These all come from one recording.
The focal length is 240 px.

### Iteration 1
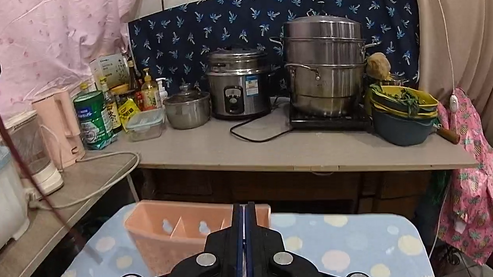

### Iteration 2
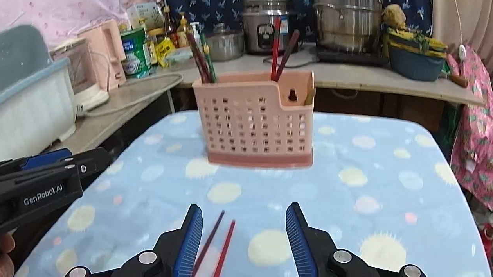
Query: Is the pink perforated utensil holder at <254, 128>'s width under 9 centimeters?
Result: No.
